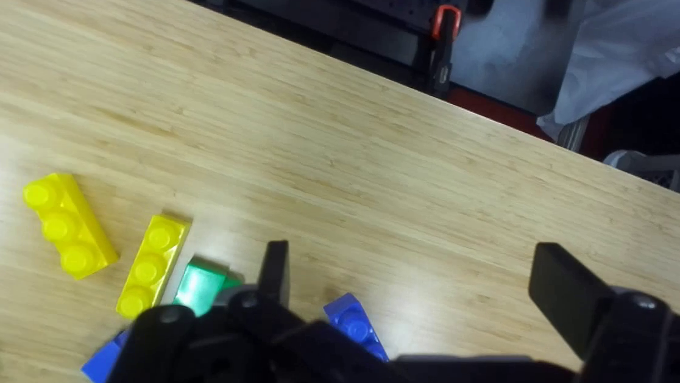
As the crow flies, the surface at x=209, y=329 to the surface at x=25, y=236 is 39.9 centimetres.
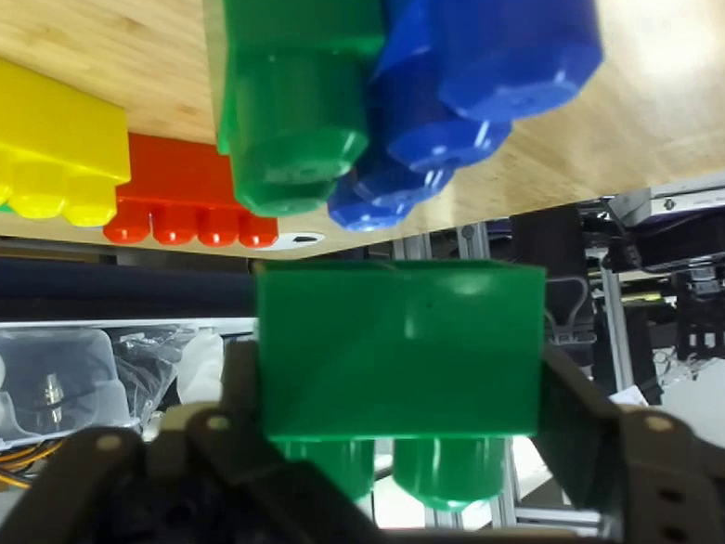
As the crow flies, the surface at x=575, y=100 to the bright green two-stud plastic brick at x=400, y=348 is 33.3 centimetres.
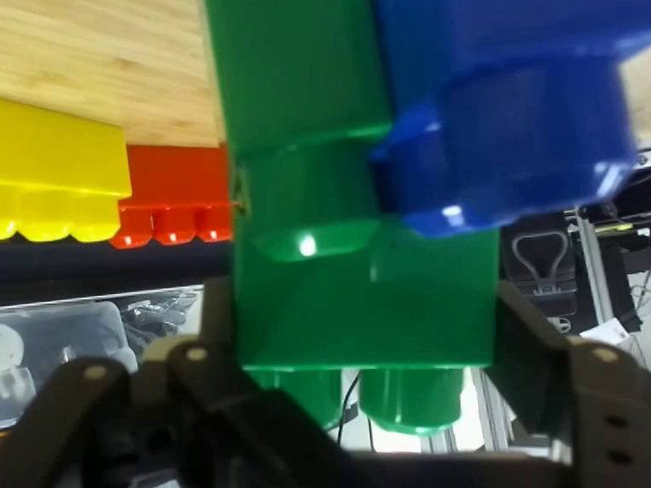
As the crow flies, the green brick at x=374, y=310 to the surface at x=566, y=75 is 6.7 centimetres.
